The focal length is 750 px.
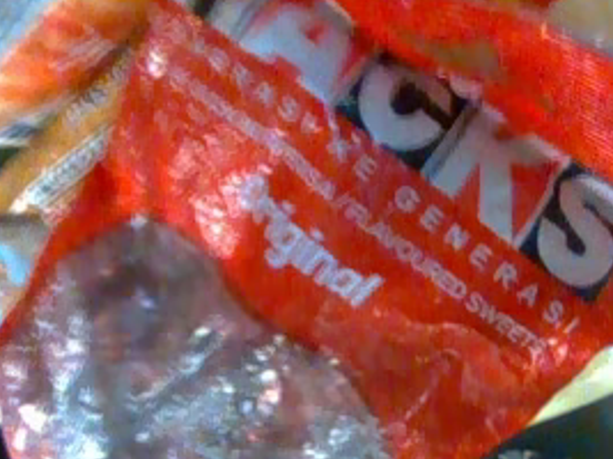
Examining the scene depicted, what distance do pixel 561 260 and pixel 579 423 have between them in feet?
0.255

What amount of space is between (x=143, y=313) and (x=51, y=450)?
1.52 inches

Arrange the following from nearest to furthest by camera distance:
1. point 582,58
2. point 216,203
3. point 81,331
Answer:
point 582,58 < point 216,203 < point 81,331

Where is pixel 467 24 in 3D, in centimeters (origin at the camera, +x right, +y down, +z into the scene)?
(2.4, -3.1, 11.0)

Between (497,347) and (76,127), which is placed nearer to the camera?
(497,347)

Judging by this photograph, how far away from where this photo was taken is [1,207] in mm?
176

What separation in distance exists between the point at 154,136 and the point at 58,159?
0.040 metres

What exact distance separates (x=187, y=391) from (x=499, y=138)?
73 millimetres

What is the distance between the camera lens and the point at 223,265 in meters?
0.132

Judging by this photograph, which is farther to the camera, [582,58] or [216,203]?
[216,203]

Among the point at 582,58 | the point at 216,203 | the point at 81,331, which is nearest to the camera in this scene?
the point at 582,58

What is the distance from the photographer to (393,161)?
0.118 metres

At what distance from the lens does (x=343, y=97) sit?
0.120 metres

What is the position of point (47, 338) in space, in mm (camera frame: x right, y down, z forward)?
(-52, 22, 156)

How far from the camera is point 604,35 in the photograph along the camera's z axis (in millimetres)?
118

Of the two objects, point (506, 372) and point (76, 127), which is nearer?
point (506, 372)

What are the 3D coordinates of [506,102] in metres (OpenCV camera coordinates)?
(0.031, -0.020, 0.115)

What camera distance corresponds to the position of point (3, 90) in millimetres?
148

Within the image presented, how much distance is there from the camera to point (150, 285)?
14.3cm

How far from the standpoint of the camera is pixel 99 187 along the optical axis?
153 millimetres

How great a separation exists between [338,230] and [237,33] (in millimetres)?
37

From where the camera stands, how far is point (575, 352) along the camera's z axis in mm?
118

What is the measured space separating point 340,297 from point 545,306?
3.3 cm
